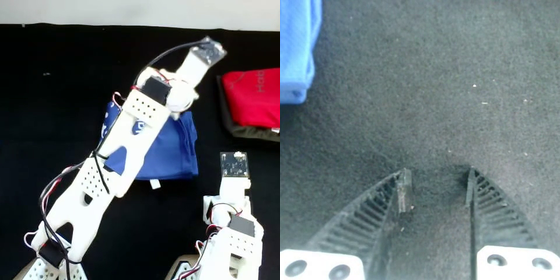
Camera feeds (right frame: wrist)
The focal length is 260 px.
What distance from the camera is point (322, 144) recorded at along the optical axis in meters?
0.13

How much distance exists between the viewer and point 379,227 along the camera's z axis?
95 millimetres

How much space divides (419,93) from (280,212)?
0.277ft

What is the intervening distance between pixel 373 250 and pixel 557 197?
0.09 meters

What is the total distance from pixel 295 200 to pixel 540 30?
0.14m

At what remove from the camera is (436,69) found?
0.12m

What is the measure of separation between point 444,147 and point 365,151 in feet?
0.12

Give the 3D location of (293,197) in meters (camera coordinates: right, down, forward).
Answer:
(-0.059, 0.027, 0.125)

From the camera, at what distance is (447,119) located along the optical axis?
0.401 ft

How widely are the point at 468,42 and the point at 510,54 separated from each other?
21mm

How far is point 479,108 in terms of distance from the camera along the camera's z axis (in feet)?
0.40

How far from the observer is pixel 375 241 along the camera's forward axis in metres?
0.09

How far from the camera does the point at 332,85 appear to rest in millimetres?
121

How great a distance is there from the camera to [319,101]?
121mm

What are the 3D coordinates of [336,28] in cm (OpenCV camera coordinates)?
(-3.7, -5.0, 12.0)

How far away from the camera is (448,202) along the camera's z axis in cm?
12.5

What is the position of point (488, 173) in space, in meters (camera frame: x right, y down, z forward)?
(0.033, 0.016, 0.124)

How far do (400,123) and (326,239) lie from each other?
0.06 metres
